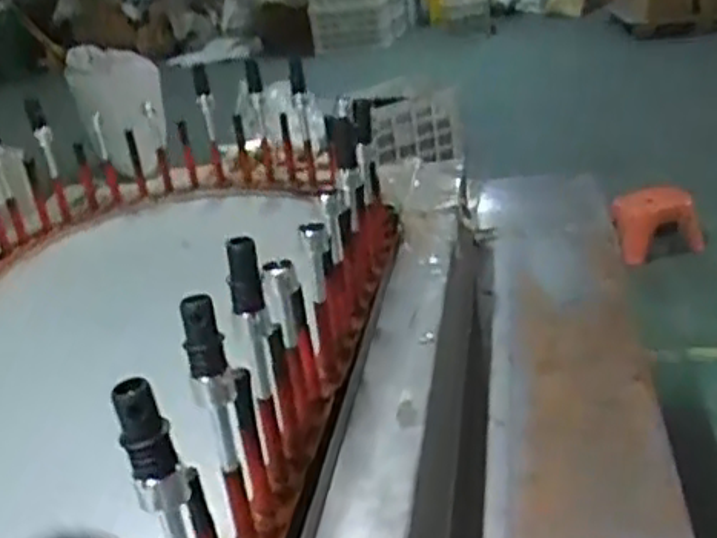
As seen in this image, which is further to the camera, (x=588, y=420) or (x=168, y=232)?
(x=168, y=232)

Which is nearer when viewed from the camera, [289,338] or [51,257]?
[289,338]

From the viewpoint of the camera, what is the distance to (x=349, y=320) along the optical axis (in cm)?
116.6

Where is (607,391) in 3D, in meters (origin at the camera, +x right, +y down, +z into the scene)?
(0.387, 0.190, 1.335)

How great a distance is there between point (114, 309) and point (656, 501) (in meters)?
1.008

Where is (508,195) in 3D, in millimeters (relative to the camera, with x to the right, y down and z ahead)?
(456, -221, 2590)

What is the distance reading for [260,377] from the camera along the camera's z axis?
2.651 ft

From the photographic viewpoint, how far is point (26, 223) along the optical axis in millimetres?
1696

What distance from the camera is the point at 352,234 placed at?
121.3cm

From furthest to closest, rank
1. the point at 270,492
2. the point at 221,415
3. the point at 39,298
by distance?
the point at 39,298 > the point at 270,492 > the point at 221,415

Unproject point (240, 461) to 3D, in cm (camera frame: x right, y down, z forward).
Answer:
(-10.0, 16.3, 72.7)

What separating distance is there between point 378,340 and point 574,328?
551 mm

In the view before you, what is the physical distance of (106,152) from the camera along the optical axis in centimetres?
207.6

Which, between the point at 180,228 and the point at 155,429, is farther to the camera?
the point at 180,228

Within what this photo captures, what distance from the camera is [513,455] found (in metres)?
1.164

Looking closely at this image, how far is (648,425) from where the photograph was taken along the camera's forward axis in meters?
1.232

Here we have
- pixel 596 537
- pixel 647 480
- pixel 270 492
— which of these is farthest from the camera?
pixel 647 480

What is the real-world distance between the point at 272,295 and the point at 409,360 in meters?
0.291

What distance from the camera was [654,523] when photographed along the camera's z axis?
1.055 m

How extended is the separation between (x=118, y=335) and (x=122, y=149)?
57.6cm

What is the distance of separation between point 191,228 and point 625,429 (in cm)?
92.7

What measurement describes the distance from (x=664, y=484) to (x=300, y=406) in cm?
51.6

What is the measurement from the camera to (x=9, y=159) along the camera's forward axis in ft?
5.364
